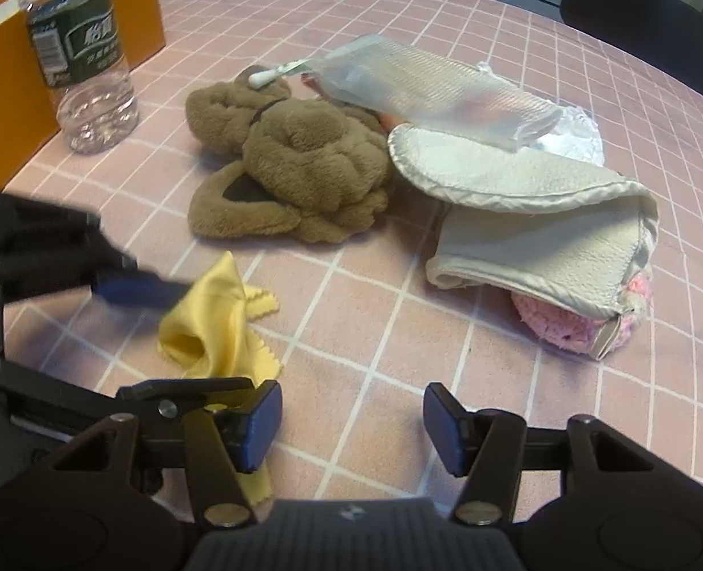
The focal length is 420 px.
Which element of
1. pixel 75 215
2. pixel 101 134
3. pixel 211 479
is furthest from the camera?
pixel 101 134

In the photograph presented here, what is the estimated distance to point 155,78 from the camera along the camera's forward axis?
0.329m

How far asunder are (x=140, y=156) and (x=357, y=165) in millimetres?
169

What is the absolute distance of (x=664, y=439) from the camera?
17.5cm

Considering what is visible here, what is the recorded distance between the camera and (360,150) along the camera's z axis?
201mm

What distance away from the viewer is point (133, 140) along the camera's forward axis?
277 millimetres

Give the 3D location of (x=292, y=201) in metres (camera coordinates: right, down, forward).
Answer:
(-0.029, -0.041, 0.206)

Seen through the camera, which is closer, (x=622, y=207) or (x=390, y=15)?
(x=622, y=207)

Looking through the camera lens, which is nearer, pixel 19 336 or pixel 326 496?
pixel 326 496

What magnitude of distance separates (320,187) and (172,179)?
11.7 cm

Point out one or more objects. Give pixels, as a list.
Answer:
- plastic water bottle (75, 47)

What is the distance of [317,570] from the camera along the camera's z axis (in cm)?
4.2

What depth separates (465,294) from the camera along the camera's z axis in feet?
0.720

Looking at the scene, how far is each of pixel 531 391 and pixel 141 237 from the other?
22.5cm

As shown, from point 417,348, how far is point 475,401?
0.037 m

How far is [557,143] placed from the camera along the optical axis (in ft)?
0.906

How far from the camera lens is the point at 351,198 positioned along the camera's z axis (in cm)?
20.2

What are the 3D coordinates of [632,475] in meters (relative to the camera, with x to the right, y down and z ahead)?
(0.050, 0.033, 0.059)
